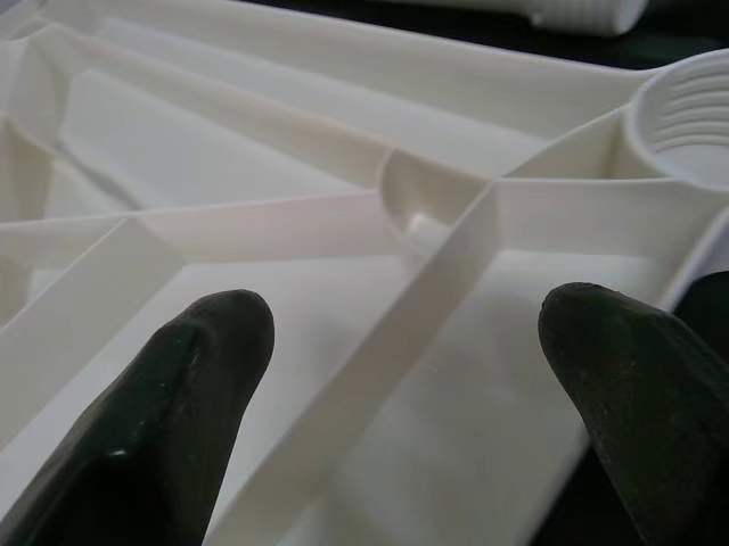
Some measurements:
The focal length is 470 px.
[INFO] farther one between the surface at <113, 87> and the surface at <123, 178>: the surface at <113, 87>
[INFO] the surface at <30, 327> camera distance: 160 mm
[INFO] distance between the surface at <123, 178> and the surface at <428, 469>: 202 mm
[INFO] the surface at <332, 265> depth (from camera): 156 mm
[INFO] camera range gap the surface at <195, 47> over the surface at <428, 469>: 176 mm
[INFO] lens-to-surface at <341, 275> distance: 152 mm
[INFO] 3D distance between the surface at <195, 47> and the surface at <341, 275>: 220 mm
